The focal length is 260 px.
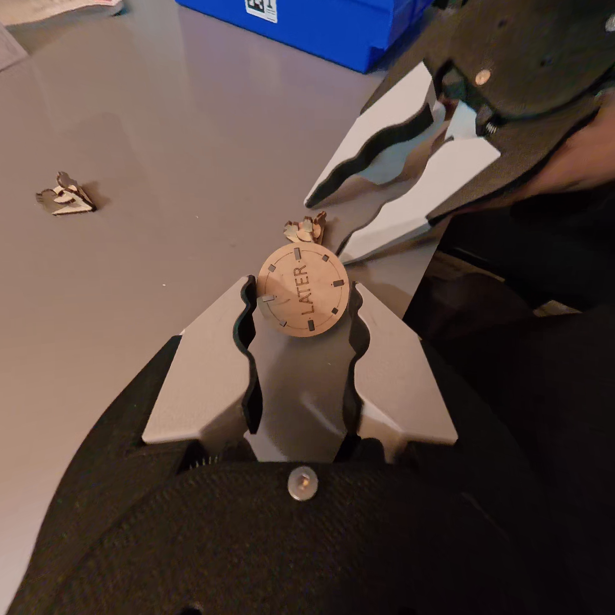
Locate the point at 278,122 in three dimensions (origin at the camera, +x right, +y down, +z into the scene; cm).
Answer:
(-2.7, -17.3, 24.2)

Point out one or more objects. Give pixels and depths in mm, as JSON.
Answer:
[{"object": "round wooden disc", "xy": [304, 291], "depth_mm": 144}, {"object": "counter", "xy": [150, 133], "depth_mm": 228}]

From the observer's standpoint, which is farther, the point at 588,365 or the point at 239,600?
the point at 588,365

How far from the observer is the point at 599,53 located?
10.2cm

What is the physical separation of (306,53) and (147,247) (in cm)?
28.8

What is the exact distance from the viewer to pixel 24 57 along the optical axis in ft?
0.857

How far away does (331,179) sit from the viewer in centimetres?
17.6

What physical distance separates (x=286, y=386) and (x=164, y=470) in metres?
0.098

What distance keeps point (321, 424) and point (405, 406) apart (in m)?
0.086

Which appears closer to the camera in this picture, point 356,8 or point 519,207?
point 519,207

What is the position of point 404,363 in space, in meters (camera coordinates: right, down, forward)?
(0.031, 0.018, 0.083)

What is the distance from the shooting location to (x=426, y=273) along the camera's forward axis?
10.45 inches

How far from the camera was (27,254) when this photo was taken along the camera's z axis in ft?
0.578

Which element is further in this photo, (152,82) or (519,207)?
(152,82)

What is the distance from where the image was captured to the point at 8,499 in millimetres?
124

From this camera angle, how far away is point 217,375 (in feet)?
0.254

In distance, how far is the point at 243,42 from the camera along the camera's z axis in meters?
0.293

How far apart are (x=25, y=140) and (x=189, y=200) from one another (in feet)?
0.519
